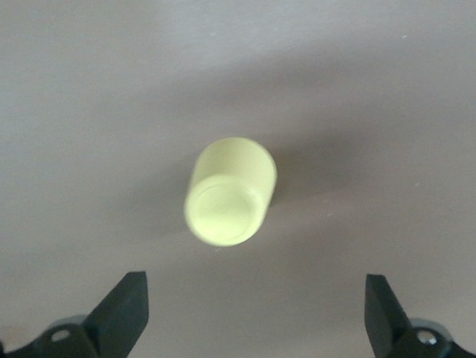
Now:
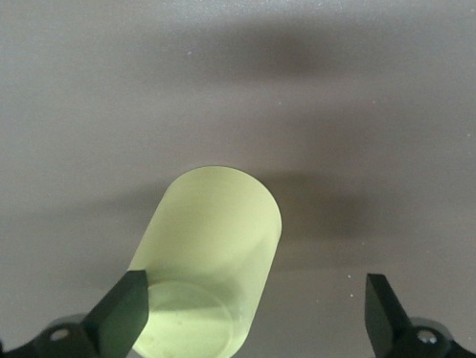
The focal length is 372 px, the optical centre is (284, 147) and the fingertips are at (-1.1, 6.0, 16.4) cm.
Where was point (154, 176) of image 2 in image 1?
[184, 154]
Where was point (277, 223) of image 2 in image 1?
[276, 172]
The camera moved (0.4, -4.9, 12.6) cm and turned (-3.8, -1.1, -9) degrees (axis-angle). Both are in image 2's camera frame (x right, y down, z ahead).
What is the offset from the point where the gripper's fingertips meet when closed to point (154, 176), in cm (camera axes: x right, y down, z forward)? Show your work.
Match in image 1: (184, 154)
Lens distortion: small
Corrected for the turn = (184, 154) rotated by (3.8, 1.1, 9) degrees = (193, 114)
Parallax in y = 114 - 176 = -62 px
Pixels from centre = 114 - 147 = -33 px
Depth = (focal length * move down - pixels from centre * move ahead) / parallax = (372 * (-4.9) - (-33) * 12.6) / (-62) = (-1822.8 - (-415.8)) / (-62) = -1407 / (-62) = 22.7 cm
Right of the camera = (x - centre x) * depth / focal length = (154 - 284) * 22.7 / 372 = -7.9 cm
Down from the camera = (y - centre y) * depth / focal length = (176 - 147) * 22.7 / 372 = 1.8 cm
From the fingertips = (right, down, depth) - fingertips = (-7.9, 1.8, 22.7) - (-1.1, 6.0, 16.4) = (-6.8, -4.2, 6.3) cm
Between the fingers? no
